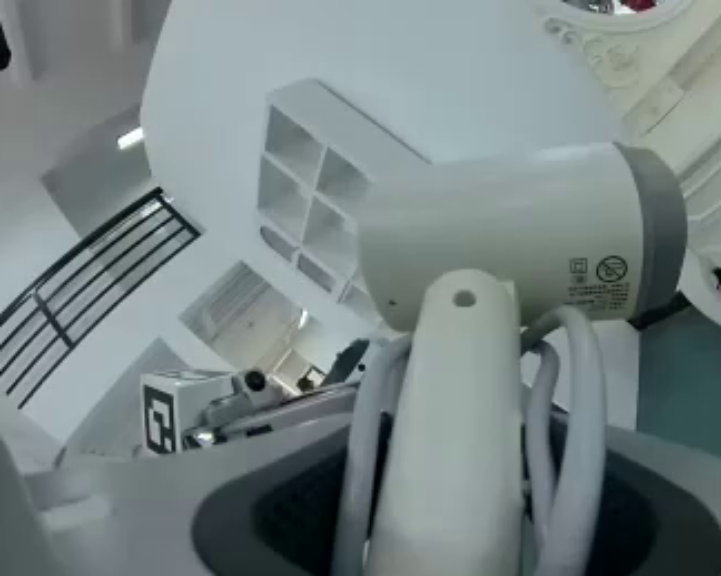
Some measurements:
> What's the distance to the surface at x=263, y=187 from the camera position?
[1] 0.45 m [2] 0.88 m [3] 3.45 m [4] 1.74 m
[4] 1.74 m
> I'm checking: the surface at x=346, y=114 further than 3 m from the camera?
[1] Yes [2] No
[2] No
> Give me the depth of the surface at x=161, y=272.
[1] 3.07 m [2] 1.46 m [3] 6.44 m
[1] 3.07 m
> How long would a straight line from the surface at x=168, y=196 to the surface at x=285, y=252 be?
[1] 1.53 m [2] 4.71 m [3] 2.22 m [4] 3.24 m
[3] 2.22 m
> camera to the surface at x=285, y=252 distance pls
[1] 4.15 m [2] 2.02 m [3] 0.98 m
[2] 2.02 m
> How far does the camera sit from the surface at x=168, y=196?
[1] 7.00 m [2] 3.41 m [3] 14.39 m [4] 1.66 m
[2] 3.41 m
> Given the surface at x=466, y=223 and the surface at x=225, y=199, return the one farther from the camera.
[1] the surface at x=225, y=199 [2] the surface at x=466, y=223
[1] the surface at x=225, y=199
